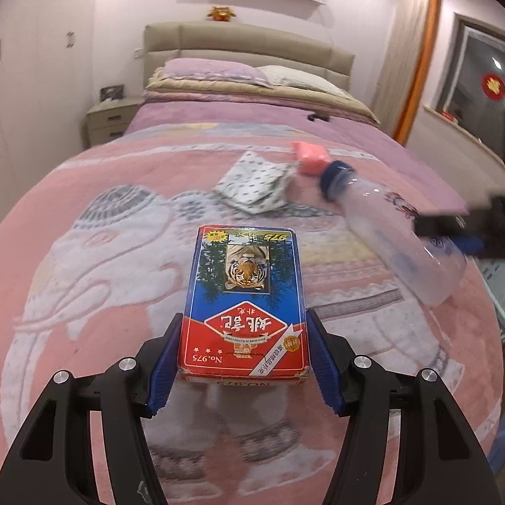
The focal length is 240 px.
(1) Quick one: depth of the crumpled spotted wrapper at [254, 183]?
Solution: 21.0 centimetres
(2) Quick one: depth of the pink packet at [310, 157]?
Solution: 24.2 centimetres
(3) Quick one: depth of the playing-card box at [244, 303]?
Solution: 11.3 centimetres
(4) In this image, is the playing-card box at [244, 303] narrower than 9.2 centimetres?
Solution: yes
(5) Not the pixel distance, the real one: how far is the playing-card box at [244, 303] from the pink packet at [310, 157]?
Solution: 19.7 centimetres
